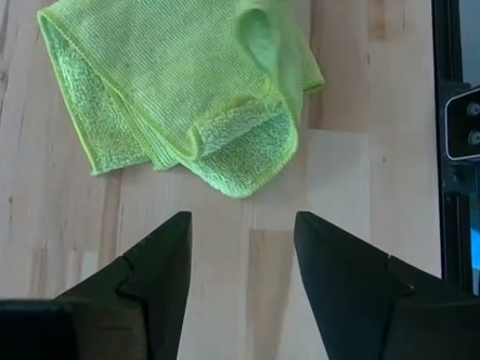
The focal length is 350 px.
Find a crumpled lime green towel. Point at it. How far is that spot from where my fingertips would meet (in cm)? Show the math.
Where the fingertips would meet: at (249, 229), depth ≈ 11.0 cm
Crumpled lime green towel: at (182, 84), depth ≈ 22.8 cm
Ahead = object depth − fingertip depth = 22.8 − 11.0 = 11.8 cm
Right of the fingertips ≈ -3.3 cm
Down from the fingertips ≈ -7.3 cm
Distance = √(ahead² + right² + down²) = √(11.8² + (-3.3)² + (-7.3)²) = 14.3 cm
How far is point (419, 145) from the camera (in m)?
0.250
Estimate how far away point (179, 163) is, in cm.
23.2
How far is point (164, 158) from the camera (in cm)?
22.4
